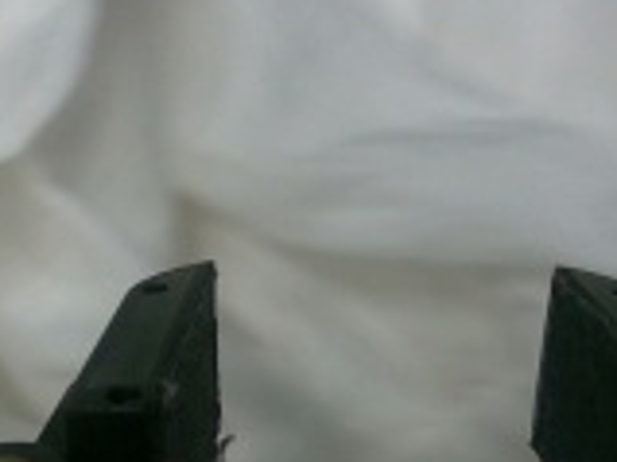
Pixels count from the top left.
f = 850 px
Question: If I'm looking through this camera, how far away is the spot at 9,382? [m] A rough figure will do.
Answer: 0.17 meters, roughly.

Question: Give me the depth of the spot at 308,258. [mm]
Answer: About 188 millimeters from the camera.

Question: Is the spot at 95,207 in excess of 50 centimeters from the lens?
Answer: nope

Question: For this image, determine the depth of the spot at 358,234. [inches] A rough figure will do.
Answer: Its depth is about 7 inches.

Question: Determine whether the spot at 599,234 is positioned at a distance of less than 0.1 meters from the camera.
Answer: nope

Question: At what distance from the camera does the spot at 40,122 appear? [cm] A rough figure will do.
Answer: Close to 20 centimeters.

